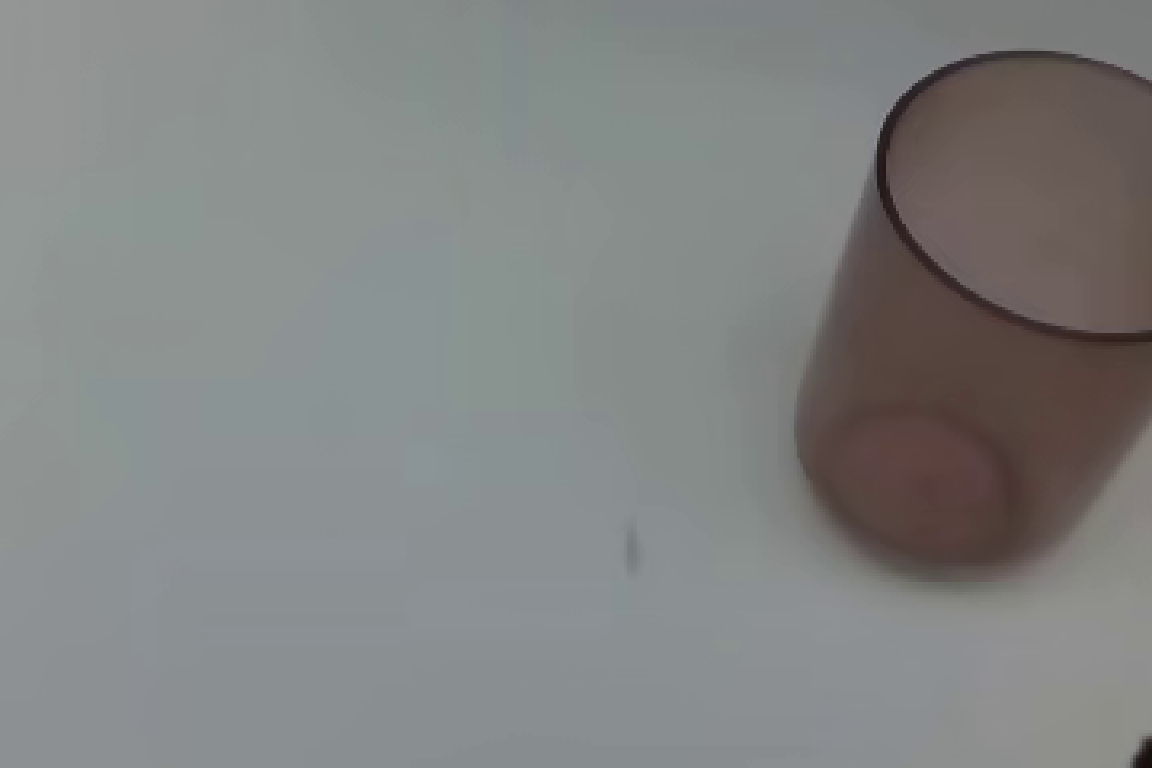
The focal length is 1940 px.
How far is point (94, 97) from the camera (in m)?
0.516
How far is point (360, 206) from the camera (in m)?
0.497
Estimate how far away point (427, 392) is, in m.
0.461
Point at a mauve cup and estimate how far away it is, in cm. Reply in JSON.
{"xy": [1057, 228], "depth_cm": 41.2}
